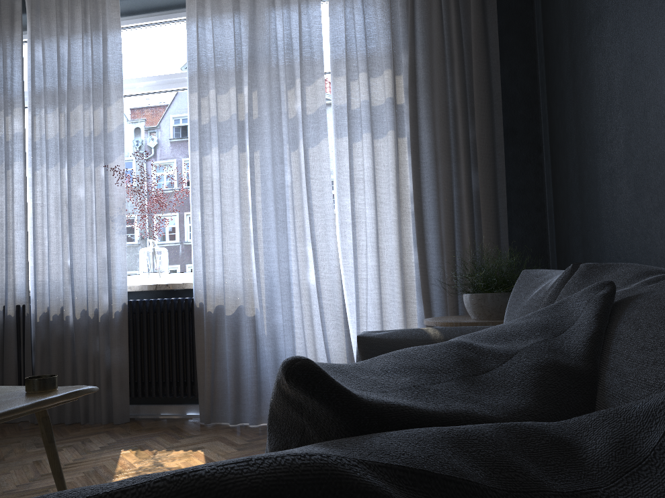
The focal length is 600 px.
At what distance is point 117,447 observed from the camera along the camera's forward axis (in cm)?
302

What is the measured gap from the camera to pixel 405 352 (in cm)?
67

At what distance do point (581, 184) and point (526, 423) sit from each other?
220 cm

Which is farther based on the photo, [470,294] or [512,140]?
[512,140]

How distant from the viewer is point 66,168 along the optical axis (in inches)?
147

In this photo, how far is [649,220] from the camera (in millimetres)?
1622

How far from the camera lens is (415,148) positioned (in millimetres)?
3286

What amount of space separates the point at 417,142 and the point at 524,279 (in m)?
1.59

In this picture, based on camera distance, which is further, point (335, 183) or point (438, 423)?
point (335, 183)

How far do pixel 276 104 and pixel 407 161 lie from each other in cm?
83

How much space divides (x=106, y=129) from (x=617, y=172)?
295 cm

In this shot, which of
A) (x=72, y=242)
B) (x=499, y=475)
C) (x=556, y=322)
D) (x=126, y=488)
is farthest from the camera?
(x=72, y=242)

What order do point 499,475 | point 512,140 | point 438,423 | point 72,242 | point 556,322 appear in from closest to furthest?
point 499,475 → point 438,423 → point 556,322 → point 512,140 → point 72,242

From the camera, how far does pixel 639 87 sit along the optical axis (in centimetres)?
165

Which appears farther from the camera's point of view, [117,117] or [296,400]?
[117,117]

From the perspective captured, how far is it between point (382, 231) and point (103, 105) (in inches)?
75.0

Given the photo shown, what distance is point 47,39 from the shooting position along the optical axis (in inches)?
150

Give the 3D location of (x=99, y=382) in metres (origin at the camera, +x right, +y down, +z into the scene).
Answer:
(-1.42, 0.82, 3.63)

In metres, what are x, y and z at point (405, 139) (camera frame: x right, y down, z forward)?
(0.41, -0.61, 3.31)

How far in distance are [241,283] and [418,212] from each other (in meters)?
1.11

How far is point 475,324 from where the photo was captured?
230 cm

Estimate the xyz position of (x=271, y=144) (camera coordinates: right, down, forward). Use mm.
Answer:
(-357, -608, 3498)

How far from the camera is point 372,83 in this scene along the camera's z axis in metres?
3.36
